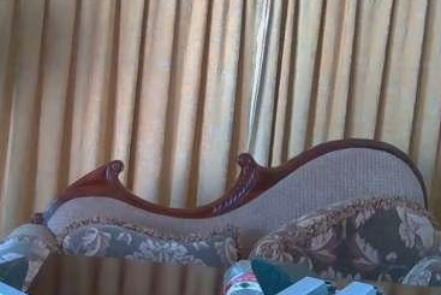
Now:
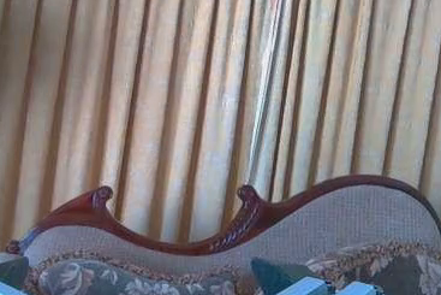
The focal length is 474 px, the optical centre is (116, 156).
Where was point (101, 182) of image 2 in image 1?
[113, 157]
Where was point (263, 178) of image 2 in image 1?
[262, 146]
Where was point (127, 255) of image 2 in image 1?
[140, 219]
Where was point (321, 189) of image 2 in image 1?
[314, 153]
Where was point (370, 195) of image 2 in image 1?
[357, 157]
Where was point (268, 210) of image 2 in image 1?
[265, 174]
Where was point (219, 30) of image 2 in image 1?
[215, 12]
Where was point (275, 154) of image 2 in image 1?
[273, 125]
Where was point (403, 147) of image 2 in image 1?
[392, 112]
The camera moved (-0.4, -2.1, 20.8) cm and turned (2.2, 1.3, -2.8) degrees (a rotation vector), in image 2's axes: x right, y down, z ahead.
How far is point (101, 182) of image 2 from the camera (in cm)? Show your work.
Match in image 1: (113, 157)
Lens distortion: small
Corrected for the turn = (113, 157) rotated by (-2.2, -1.3, 2.8) degrees = (102, 175)
Parallax in y = 175 - 182 = -7 px, too small to triangulate
Estimated depth ≈ 238.8 cm
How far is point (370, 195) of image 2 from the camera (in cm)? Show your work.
Match in image 1: (357, 157)
Lens distortion: small
Corrected for the turn = (357, 157) rotated by (-2.2, -1.3, 2.8) degrees = (343, 186)
Parallax in x = 343 - 370 = -27 px
Pixels from centre = 343 - 116 = 227 px
Depth = (focal length · move right - pixels from centre · move ahead) / parallax = (474 · (-0.4) - 227 · 20.8) / (-27) = (-189.6 - 4721.6) / (-27) = -4911.2 / (-27) = 181.9 cm
